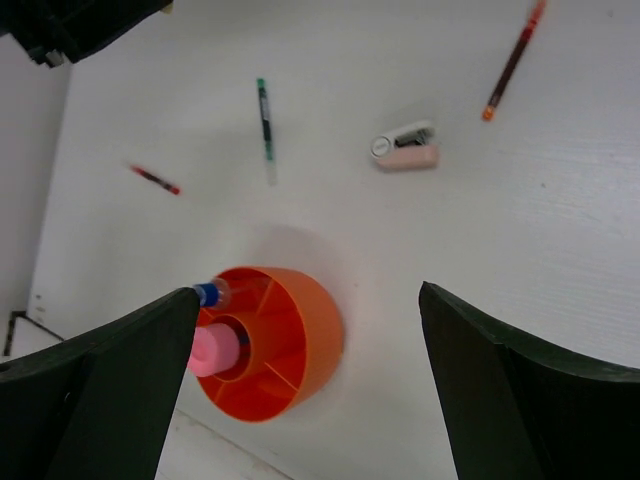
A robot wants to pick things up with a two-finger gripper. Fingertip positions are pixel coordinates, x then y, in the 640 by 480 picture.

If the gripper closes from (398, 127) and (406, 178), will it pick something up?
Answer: Yes

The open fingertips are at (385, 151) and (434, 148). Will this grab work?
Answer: No

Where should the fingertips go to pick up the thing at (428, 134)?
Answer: [[406, 123], [408, 178]]

